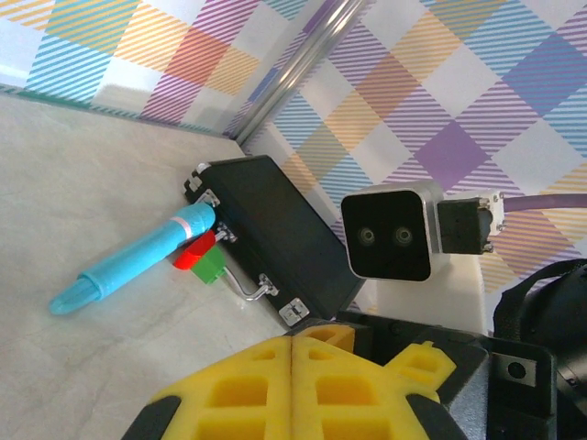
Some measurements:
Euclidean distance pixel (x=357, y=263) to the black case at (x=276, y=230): 36.2 cm.
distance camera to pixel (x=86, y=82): 51.4 cm.
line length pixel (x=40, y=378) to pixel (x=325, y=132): 61.0 cm.
